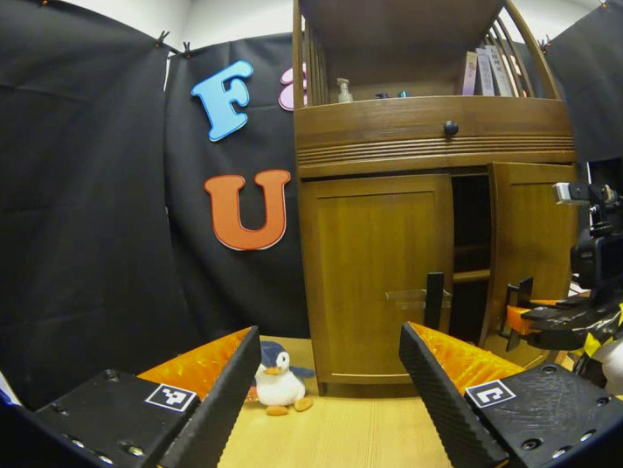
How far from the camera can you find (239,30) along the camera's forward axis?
35.77 inches

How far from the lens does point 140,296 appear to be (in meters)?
0.745

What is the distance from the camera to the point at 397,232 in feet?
1.507

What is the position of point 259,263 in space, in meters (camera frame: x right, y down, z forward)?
(-0.177, 0.117, 0.945)

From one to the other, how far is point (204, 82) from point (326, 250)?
2.897 feet

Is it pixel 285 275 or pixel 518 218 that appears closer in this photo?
pixel 518 218

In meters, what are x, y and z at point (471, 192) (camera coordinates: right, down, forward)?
(0.283, -0.078, 0.433)

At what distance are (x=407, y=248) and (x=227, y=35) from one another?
1257mm

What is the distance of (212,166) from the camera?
2.987 ft

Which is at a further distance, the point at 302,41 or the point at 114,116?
the point at 114,116

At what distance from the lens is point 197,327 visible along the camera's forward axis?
1002 mm

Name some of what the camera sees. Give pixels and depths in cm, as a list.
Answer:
- wooden shoe cabinet (433, 142): 40.9 cm
- dark upright handle (433, 299): 44.6 cm
- small plush penguin (279, 382): 53.7 cm

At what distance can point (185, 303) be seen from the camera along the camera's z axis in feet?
2.963

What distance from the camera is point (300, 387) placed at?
582 mm

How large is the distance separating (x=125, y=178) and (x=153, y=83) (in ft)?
1.387

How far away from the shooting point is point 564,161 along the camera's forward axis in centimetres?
34.1

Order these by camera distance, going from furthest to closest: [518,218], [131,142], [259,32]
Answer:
[259,32] > [131,142] > [518,218]

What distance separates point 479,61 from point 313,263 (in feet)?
2.353
